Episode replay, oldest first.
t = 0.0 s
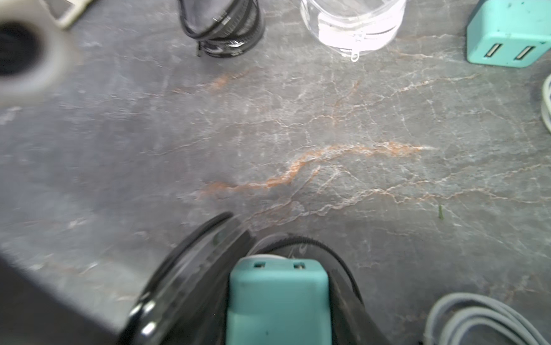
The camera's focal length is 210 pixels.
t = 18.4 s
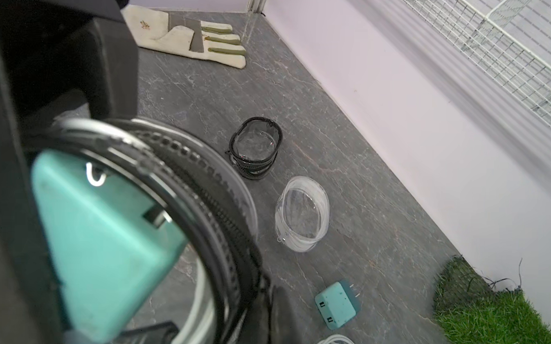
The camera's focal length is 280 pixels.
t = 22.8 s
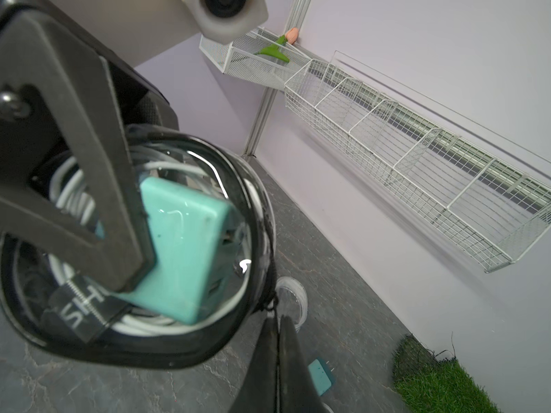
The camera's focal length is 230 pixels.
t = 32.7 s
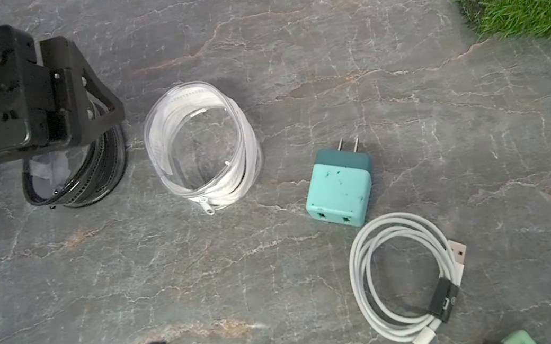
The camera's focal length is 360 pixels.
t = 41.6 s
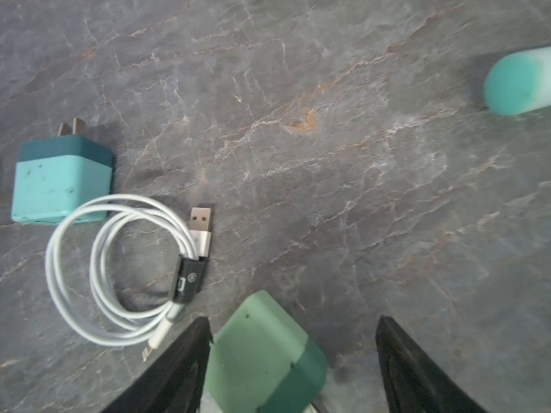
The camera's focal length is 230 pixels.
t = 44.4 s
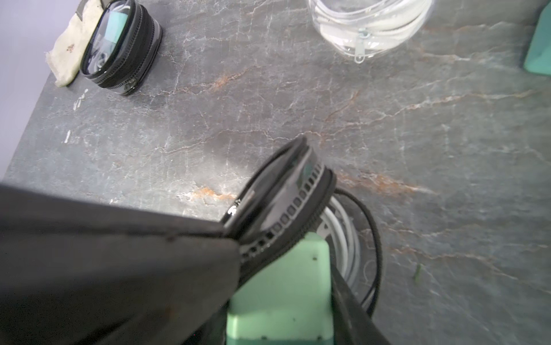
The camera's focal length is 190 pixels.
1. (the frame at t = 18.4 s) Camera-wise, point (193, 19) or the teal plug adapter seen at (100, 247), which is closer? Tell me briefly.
Should be the teal plug adapter seen at (100, 247).
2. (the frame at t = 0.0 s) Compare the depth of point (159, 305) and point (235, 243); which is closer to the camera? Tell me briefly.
point (159, 305)
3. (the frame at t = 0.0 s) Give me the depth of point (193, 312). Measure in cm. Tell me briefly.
Looks like 7.0 cm.
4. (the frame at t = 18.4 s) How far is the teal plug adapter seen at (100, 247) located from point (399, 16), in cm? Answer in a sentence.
It's about 63.8 cm.
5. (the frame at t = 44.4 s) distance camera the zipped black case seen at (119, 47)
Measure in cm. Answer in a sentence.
I'd estimate 20.8 cm.
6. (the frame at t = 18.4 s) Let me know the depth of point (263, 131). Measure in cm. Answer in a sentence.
It's roughly 51.2 cm from the lens.
